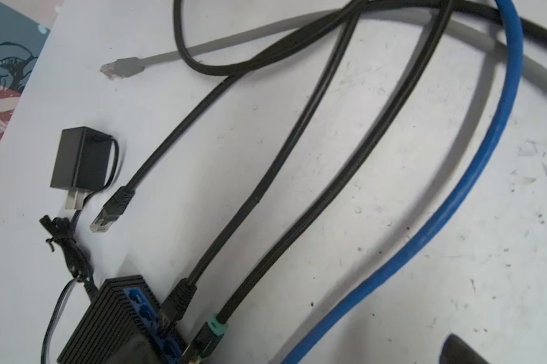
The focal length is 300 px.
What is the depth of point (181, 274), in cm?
20.8
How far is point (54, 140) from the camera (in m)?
0.310
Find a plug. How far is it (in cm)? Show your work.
Location: (113, 210)
Edges: (93, 231), (130, 189)
Size in pixels = √((130 − 93)² + (231 − 189)²) = 56 px
Real size ≈ 4.8 cm
Distance = focal length × real size ÷ size in pixels = 300 × 4.8 ÷ 56 = 25.7 cm
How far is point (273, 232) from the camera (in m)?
0.186
